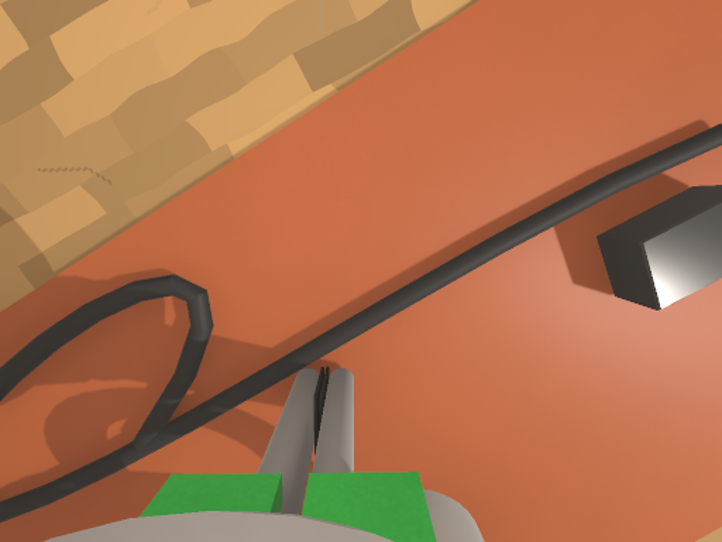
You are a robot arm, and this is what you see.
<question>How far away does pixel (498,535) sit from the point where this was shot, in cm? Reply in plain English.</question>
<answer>The camera sees pixel (498,535) at a depth of 12.6 centimeters.</answer>
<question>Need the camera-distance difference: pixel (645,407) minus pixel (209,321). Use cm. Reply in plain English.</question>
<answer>The distance from the camera to pixel (645,407) minus the distance to pixel (209,321) comes out to 2.8 centimeters.</answer>
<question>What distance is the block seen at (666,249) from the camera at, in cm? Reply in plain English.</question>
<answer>As far as I can tell, the block seen at (666,249) is 8.7 centimeters from the camera.</answer>
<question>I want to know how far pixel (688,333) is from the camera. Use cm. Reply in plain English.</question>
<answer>Relative to the camera, pixel (688,333) sits at a depth of 11.3 centimeters.</answer>
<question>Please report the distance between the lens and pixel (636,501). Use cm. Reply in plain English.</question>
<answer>The distance from the camera to pixel (636,501) is 12.9 centimeters.</answer>
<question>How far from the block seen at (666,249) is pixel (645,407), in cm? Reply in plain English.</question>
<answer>The Euclidean distance from pixel (645,407) to the block seen at (666,249) measures 7.0 centimeters.</answer>
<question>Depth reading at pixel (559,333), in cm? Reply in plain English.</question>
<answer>Relative to the camera, pixel (559,333) sits at a depth of 10.8 centimeters.</answer>
